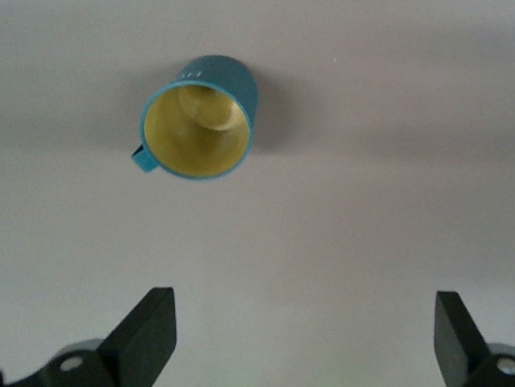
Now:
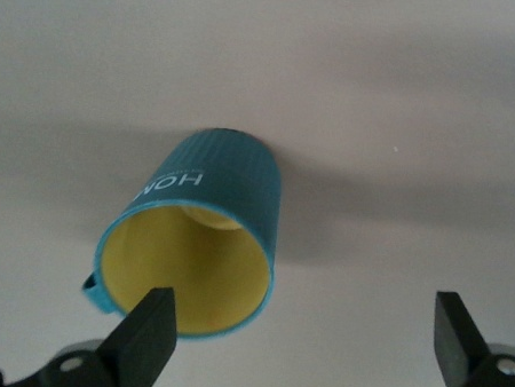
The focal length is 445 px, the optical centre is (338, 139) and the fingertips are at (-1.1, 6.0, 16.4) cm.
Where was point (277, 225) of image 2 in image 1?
[255, 108]
